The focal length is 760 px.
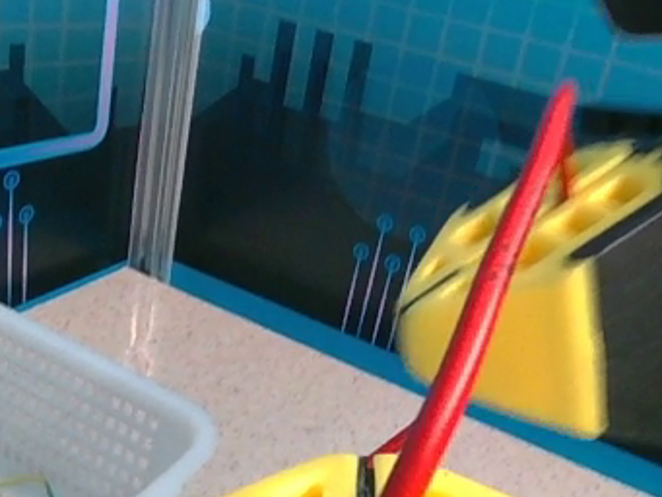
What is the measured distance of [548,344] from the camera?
13.7 centimetres

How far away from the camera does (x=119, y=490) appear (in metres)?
0.490

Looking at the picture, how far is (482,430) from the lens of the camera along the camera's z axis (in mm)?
691

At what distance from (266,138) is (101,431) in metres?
0.398

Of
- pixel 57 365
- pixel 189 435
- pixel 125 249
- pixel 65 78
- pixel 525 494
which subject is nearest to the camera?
pixel 189 435

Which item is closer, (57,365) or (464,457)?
(57,365)

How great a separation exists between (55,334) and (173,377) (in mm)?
180

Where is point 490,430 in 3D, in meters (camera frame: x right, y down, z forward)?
(0.146, 0.166, 0.693)

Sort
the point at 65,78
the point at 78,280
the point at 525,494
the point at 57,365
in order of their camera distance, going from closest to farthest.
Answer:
the point at 57,365 < the point at 525,494 < the point at 65,78 < the point at 78,280

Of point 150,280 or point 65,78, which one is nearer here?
point 65,78

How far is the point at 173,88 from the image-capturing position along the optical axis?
0.815 metres

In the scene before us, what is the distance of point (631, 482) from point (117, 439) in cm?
45.5

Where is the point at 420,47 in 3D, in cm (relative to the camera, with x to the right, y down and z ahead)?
(8.4, -18.9, 70.1)

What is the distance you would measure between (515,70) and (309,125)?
220 mm

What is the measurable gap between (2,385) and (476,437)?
39.3 centimetres

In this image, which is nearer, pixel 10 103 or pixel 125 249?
pixel 10 103

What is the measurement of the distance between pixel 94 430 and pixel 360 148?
387 millimetres

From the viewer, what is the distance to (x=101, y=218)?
82.8cm

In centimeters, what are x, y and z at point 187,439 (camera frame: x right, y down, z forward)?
(-8.5, 11.4, 45.8)

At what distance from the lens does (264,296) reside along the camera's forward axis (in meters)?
0.866

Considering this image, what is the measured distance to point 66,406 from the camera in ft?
1.656

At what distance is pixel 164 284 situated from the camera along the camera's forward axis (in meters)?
0.835

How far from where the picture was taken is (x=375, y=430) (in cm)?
66.4
